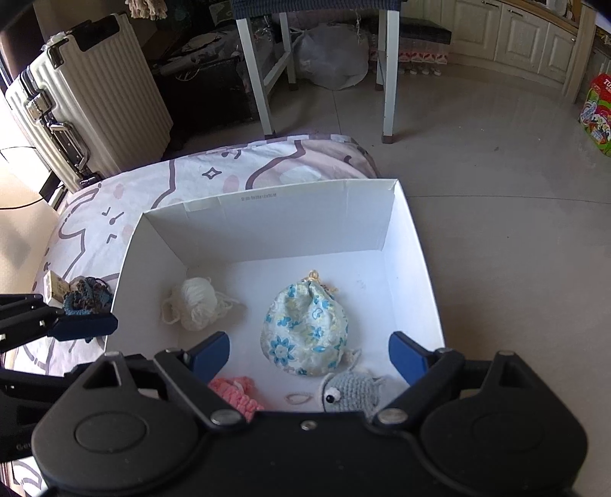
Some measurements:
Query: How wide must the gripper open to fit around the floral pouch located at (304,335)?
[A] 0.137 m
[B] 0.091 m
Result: [B] 0.091 m
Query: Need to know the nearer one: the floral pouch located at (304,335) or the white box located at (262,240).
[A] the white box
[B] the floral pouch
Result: [B] the floral pouch
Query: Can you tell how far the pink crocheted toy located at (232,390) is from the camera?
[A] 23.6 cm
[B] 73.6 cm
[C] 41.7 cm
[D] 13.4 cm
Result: [A] 23.6 cm
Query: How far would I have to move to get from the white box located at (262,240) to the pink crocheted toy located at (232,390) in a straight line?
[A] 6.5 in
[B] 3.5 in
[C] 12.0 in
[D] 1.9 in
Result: [A] 6.5 in
